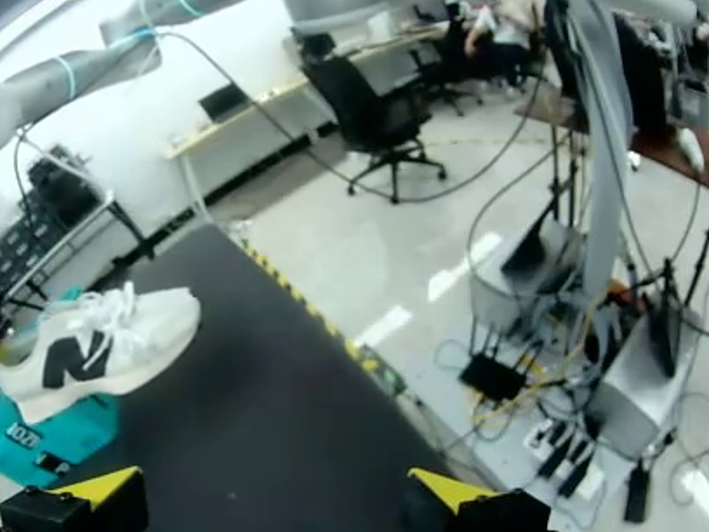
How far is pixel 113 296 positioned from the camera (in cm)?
35.7

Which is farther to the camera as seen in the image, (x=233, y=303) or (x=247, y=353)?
(x=233, y=303)

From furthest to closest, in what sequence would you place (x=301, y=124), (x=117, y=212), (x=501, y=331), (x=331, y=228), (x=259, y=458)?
(x=301, y=124) > (x=117, y=212) > (x=331, y=228) > (x=501, y=331) > (x=259, y=458)

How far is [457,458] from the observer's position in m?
0.970

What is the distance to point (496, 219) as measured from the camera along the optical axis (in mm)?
1857

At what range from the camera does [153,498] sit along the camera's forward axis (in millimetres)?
389

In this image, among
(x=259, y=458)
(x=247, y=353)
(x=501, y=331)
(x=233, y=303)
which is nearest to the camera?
(x=259, y=458)

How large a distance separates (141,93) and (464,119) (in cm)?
274.0

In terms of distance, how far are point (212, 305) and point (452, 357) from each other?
84.0cm

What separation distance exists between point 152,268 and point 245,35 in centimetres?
285.6

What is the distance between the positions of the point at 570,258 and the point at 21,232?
3376 mm

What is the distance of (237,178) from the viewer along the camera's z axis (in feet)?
11.127

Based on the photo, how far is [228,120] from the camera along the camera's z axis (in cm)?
254.9

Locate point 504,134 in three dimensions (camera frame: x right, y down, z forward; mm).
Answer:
(1200, -1049, 2588)

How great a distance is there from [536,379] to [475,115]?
2.657 metres

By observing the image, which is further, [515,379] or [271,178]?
[271,178]

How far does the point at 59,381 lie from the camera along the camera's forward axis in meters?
0.298

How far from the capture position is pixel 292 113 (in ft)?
11.370

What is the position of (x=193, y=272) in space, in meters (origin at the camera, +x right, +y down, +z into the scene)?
(-0.393, 0.007, 0.847)

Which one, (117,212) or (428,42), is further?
(428,42)

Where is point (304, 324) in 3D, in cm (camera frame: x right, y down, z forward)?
(-7.9, 9.3, 58.0)

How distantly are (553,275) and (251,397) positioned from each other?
3.187 feet

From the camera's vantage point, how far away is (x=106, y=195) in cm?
244.7
